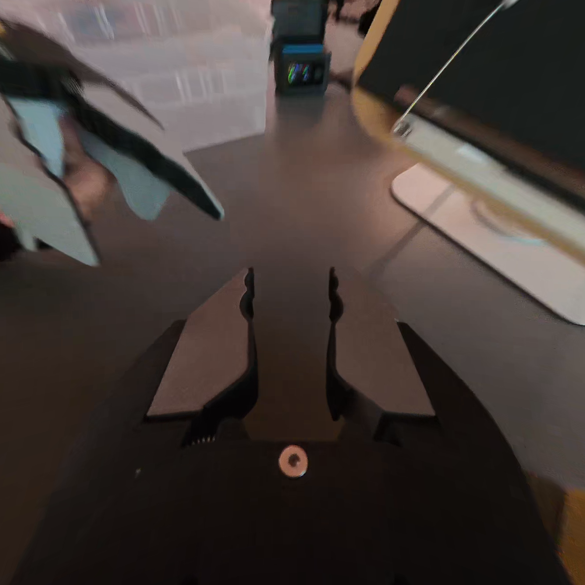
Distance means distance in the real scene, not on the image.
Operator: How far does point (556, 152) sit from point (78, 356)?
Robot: 33.7 centimetres
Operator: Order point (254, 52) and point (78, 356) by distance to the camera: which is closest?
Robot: Point (78, 356)
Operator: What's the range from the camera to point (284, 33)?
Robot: 34.5 centimetres
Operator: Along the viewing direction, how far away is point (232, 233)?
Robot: 24.0 centimetres
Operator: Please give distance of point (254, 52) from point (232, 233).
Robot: 18.0 centimetres
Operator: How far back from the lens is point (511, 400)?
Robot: 17.6 centimetres
